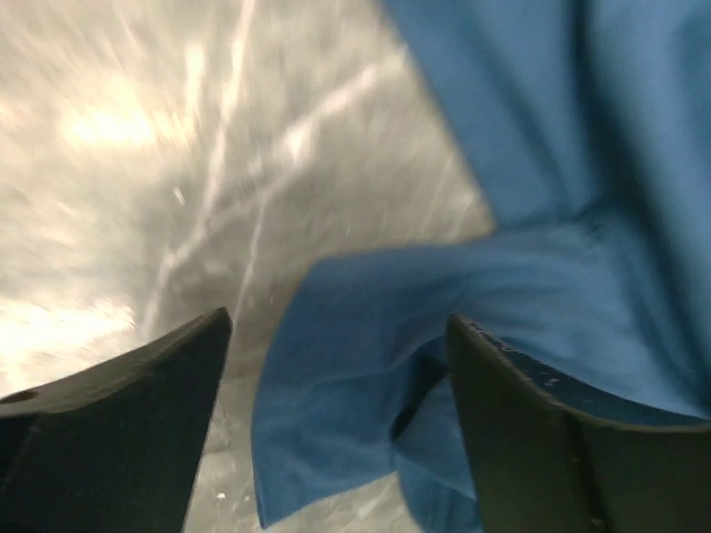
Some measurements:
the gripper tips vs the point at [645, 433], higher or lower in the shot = Higher.
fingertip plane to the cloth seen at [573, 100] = 9.5 centimeters.
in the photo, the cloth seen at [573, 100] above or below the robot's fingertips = Above.
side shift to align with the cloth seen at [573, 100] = 10.0 centimeters right.
